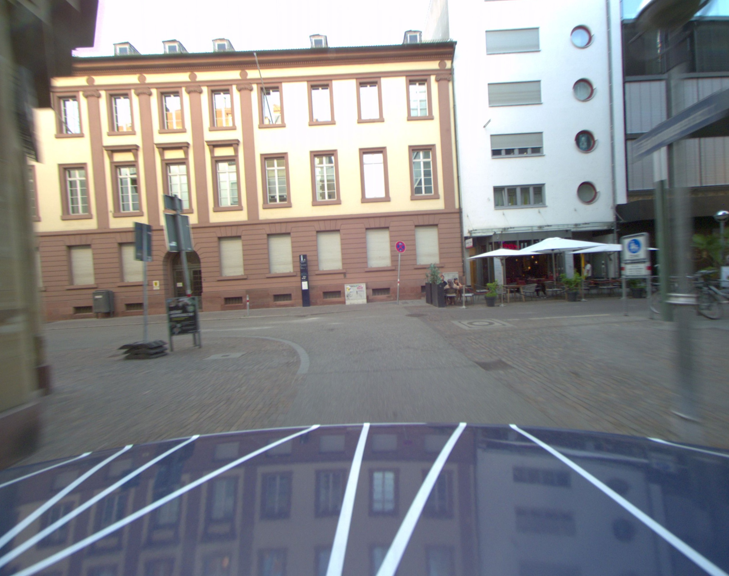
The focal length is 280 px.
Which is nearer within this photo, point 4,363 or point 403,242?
point 4,363

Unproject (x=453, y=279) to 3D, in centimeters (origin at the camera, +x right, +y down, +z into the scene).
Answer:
(476, -46, 1528)

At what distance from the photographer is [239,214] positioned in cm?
1543

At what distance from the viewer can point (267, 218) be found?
50.7 feet

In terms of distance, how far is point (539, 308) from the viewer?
448 inches

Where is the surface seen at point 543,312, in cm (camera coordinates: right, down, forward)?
(655, 89, 1042)

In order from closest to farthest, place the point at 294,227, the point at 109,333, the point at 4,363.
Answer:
the point at 4,363
the point at 109,333
the point at 294,227

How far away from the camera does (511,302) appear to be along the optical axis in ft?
44.9

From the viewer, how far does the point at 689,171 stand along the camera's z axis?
2114 mm

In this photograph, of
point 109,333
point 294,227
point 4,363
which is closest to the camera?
point 4,363

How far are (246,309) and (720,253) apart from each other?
23.5 meters

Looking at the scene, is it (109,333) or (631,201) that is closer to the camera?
(109,333)

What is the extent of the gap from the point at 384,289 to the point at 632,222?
1359 centimetres

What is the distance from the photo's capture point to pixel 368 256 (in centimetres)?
1578

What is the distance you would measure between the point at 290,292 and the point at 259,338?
7.35 m

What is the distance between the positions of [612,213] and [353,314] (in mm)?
15445

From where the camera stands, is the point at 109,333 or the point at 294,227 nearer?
the point at 109,333

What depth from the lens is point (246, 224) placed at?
15.3 meters

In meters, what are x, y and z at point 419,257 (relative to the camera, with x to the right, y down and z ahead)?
(3.00, -1.74, 15.83)

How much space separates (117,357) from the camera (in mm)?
6179

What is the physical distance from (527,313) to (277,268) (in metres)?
12.2

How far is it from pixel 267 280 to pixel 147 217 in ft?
23.7

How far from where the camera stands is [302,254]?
15.5m
